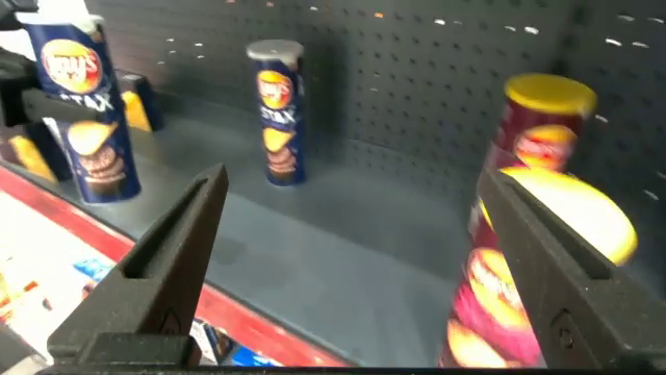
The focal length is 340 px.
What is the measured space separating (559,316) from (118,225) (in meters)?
0.523

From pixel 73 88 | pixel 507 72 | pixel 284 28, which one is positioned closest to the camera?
pixel 73 88

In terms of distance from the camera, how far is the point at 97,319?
0.221ft

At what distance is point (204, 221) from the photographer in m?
0.104

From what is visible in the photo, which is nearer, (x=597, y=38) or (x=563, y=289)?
(x=563, y=289)

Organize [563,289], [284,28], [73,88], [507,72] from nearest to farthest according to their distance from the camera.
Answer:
[563,289] → [73,88] → [507,72] → [284,28]

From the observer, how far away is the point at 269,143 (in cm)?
47.9

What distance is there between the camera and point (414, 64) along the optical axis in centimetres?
43.6

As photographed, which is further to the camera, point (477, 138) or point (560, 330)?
point (477, 138)

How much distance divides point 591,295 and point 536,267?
18 mm

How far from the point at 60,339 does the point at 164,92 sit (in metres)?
0.787

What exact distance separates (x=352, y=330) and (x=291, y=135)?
0.259 metres

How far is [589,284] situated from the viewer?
7.6cm

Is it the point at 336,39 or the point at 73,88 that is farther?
the point at 336,39

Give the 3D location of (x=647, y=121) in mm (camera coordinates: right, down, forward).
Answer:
(343, -72, 367)

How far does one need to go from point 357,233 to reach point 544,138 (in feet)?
0.784

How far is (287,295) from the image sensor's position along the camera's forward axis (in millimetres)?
383

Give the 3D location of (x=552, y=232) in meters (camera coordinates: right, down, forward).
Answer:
(0.061, 0.013, 0.094)

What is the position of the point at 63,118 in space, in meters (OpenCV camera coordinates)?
(-0.262, -0.068, 0.330)

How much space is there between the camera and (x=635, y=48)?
13.32 inches

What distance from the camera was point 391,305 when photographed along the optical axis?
37.1cm

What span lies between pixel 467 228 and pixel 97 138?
1.466ft

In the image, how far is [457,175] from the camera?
493 mm
